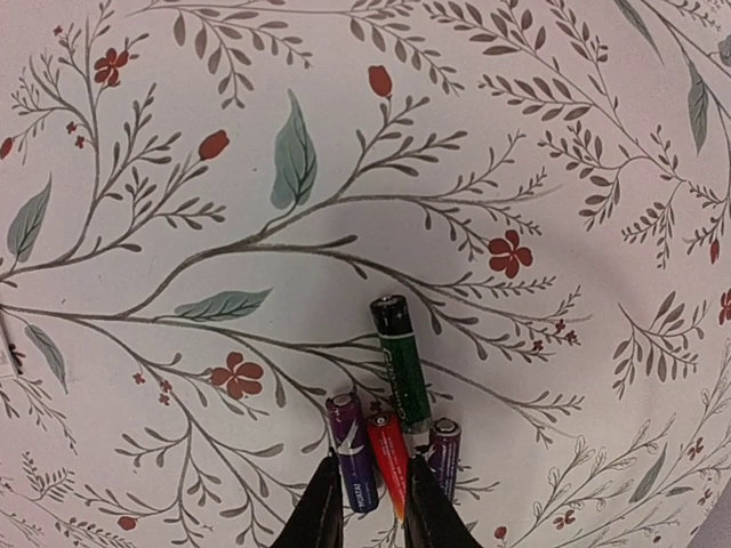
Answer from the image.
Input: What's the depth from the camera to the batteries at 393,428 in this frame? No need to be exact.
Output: approximately 11 centimetres
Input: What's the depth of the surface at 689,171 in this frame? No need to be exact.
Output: approximately 11 centimetres
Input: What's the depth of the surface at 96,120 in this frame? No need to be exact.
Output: approximately 9 centimetres
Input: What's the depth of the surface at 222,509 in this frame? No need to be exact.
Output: approximately 12 centimetres
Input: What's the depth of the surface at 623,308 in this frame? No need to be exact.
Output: approximately 12 centimetres
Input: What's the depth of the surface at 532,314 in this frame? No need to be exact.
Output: approximately 12 centimetres
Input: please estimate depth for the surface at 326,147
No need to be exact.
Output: approximately 10 centimetres
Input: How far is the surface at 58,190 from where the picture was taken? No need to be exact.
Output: approximately 10 centimetres
